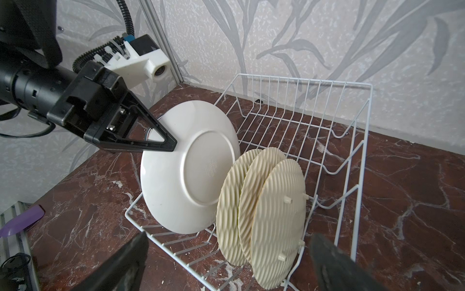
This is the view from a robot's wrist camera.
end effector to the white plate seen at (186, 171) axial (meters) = 0.122
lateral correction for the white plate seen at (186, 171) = left
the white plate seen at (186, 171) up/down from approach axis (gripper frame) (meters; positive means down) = 0.039
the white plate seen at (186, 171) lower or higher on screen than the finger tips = higher
